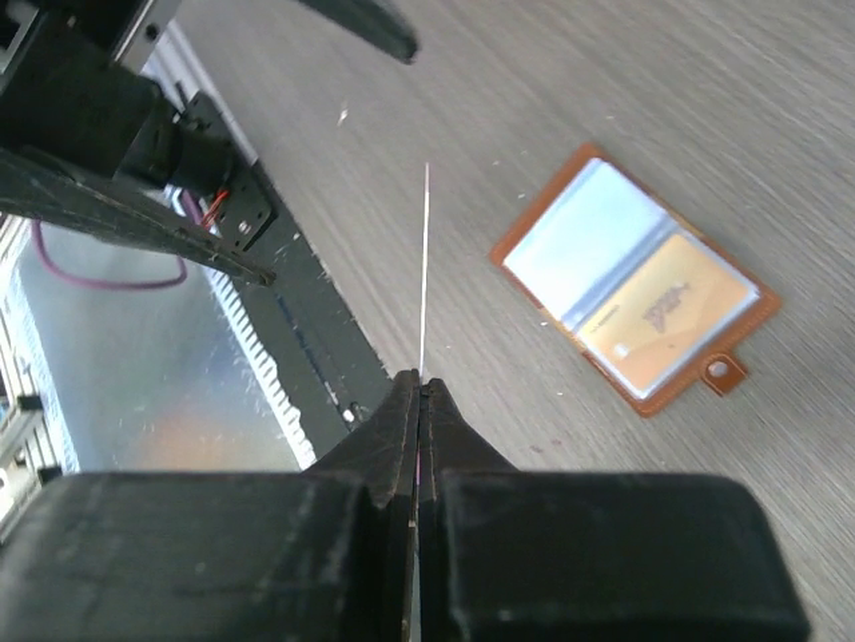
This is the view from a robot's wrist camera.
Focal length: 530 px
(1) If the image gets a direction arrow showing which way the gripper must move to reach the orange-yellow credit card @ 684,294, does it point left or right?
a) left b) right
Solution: b
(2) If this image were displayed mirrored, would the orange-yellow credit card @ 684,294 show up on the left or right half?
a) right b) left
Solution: b
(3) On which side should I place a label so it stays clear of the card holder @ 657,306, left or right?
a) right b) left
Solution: b
